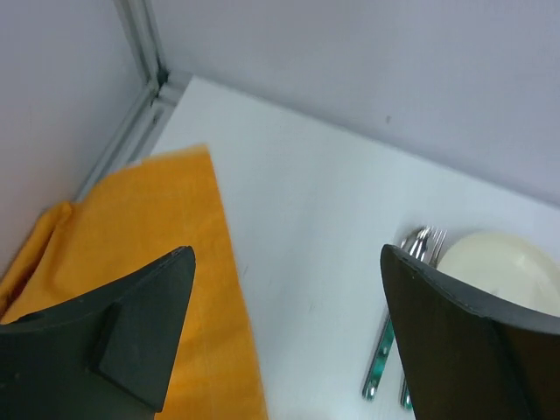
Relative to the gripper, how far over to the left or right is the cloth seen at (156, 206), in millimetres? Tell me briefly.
It's 159 millimeters left.
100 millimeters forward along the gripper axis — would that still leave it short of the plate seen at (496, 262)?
Yes.
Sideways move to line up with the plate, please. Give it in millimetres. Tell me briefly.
About 280 millimeters right, I think.
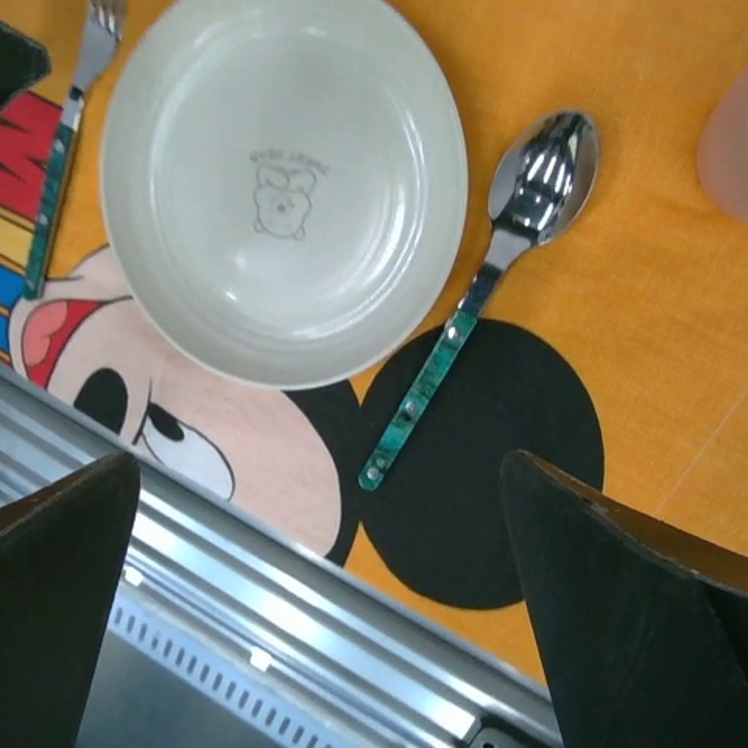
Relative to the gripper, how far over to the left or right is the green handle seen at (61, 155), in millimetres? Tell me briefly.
It's 156 millimeters left.
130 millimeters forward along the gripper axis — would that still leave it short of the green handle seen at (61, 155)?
Yes.
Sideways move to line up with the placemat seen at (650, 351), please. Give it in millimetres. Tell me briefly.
About 151 millimeters right, I think.
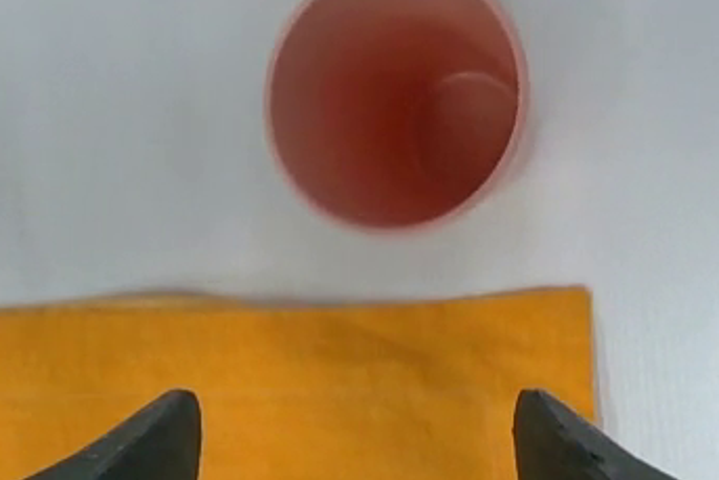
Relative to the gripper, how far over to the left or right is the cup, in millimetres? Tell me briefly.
It's 14 millimeters right.
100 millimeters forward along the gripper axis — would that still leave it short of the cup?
Yes.
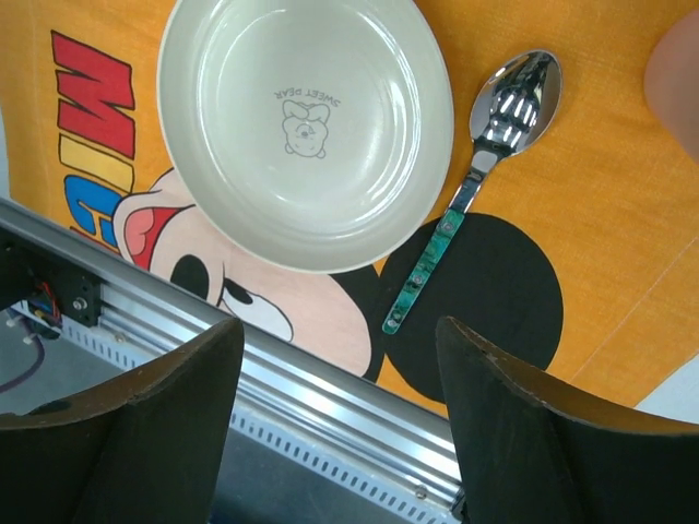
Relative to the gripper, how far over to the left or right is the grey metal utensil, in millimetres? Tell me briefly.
It's 89 millimeters right.
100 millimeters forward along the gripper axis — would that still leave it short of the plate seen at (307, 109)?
Yes.
